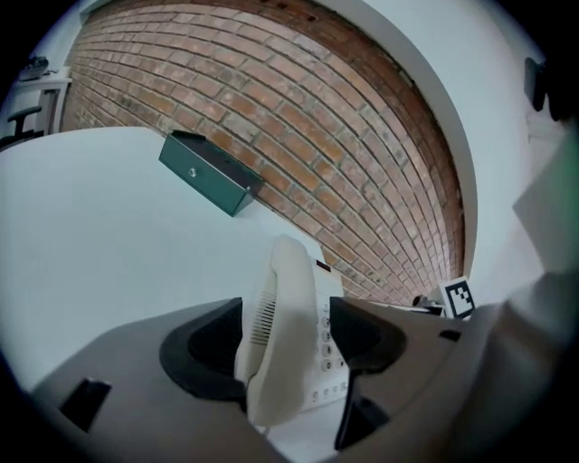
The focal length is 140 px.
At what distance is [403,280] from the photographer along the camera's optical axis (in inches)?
28.38

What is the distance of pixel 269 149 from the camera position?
0.37 m

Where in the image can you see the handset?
(277, 316)

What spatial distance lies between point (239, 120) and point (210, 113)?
101 mm

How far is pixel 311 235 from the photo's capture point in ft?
1.70

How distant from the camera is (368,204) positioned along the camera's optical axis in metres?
0.46

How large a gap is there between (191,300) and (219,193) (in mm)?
210

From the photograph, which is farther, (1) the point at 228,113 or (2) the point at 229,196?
(1) the point at 228,113

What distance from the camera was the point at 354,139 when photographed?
0.36 meters

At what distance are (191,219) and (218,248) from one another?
7.0 centimetres

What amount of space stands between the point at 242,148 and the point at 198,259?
0.35 m

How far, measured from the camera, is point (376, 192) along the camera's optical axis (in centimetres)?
43.8

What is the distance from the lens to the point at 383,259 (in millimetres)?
602

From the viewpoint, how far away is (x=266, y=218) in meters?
0.40

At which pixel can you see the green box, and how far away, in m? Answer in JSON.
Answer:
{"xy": [209, 174], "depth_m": 0.244}

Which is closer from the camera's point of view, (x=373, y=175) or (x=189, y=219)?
(x=189, y=219)

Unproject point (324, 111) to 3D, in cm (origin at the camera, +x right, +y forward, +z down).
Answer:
(10.2, 31.8, -35.0)

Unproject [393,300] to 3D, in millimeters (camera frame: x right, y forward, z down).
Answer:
(803, 842, 538)

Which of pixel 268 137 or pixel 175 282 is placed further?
pixel 268 137
